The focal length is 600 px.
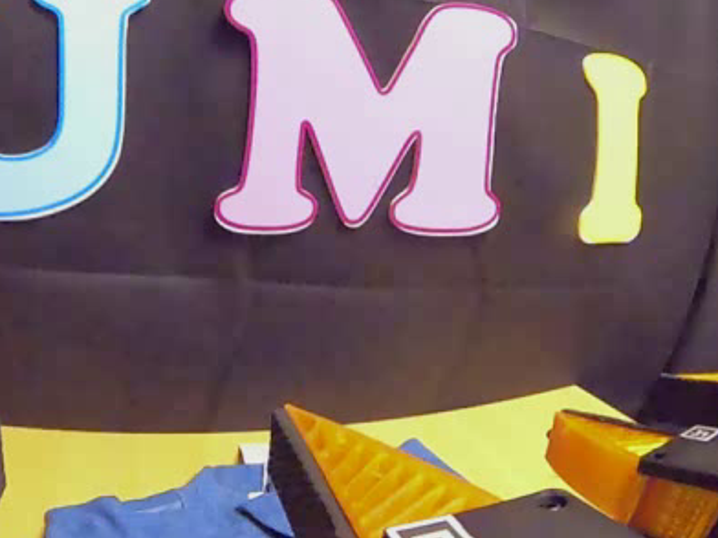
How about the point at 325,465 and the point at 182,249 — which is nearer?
the point at 325,465

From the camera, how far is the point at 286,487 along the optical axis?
0.414ft

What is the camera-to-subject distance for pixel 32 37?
0.408 m

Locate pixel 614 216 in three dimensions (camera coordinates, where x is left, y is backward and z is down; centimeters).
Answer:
(-36.5, -76.4, -6.1)

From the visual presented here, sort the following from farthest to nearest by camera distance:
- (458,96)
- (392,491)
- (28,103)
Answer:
(458,96) → (28,103) → (392,491)

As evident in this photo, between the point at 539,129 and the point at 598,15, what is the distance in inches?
7.73

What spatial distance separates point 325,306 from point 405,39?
32.5 cm

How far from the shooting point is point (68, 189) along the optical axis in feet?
1.555

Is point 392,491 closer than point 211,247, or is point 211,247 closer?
point 392,491

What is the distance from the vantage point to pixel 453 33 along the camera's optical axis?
0.566 meters

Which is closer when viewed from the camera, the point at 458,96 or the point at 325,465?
the point at 325,465

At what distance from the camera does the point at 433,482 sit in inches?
4.35

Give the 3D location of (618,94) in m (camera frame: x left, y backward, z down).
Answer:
(-0.361, -0.692, -0.226)

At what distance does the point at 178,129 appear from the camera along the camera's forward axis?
0.500m

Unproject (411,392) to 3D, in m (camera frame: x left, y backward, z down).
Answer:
(-0.076, -0.751, 0.179)

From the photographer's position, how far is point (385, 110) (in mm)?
561

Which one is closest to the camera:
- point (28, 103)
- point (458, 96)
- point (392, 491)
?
point (392, 491)

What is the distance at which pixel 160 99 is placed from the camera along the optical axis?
48.1 cm

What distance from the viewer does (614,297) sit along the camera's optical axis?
0.856 metres

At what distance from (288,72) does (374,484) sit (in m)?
0.473

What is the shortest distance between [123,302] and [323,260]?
0.691ft

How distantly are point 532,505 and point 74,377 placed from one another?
577mm

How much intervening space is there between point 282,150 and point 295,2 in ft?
0.518
